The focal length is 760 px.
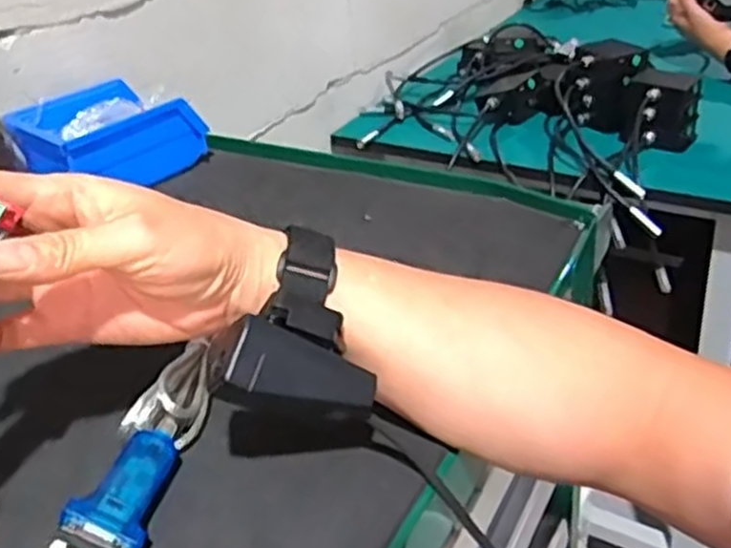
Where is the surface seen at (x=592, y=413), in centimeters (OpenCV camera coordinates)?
(10.3, 6.2, 36.0)

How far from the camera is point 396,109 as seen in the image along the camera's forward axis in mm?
1111

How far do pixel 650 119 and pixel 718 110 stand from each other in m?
0.169

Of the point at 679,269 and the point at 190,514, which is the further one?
the point at 679,269

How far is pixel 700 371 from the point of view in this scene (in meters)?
0.368

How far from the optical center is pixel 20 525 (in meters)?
0.361

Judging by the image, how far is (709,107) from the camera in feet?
3.405

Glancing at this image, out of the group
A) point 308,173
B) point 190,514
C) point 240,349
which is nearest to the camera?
point 240,349

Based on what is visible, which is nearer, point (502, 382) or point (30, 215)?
point (30, 215)

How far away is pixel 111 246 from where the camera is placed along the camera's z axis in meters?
0.308

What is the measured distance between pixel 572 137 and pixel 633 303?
21.6 centimetres

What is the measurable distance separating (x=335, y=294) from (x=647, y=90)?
726 millimetres

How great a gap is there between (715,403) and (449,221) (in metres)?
0.252

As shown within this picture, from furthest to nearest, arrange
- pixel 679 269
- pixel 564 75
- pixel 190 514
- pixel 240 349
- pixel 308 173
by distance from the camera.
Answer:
pixel 564 75 > pixel 679 269 > pixel 308 173 > pixel 190 514 > pixel 240 349

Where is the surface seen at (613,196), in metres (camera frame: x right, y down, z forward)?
(0.288, -0.092, 0.889)

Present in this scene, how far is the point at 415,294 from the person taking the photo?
0.367 meters

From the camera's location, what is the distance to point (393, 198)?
603 mm

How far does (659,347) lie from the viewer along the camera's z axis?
382 millimetres

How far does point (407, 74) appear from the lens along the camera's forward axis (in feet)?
3.948

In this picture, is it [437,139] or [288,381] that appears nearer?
[288,381]

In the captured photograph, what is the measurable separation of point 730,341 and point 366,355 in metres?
0.749

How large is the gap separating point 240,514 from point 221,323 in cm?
8.4

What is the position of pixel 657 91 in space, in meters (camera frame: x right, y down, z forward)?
(0.353, -0.222, 0.909)
